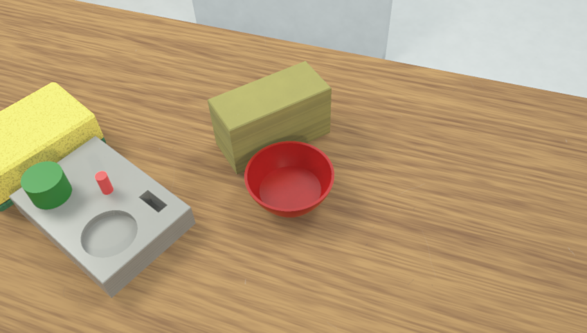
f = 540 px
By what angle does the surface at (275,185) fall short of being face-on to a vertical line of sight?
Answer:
Roughly 0°
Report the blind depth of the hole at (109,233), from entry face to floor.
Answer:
Roughly 6 millimetres
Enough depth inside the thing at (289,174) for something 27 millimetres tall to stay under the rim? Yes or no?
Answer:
No
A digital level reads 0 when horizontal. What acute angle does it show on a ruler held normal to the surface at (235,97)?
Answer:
Roughly 90°
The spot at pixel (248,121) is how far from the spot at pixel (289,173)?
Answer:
Roughly 50 millimetres
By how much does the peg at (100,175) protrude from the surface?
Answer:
Roughly 16 millimetres
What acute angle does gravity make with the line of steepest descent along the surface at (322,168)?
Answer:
Roughly 24°
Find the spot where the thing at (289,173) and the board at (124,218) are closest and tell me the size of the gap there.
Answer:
Roughly 39 millimetres
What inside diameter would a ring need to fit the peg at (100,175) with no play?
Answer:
Roughly 8 millimetres
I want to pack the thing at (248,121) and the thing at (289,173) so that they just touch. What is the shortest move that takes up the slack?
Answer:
Roughly 5 millimetres
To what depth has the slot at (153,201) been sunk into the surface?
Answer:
Roughly 13 millimetres
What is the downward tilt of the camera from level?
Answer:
Roughly 50°
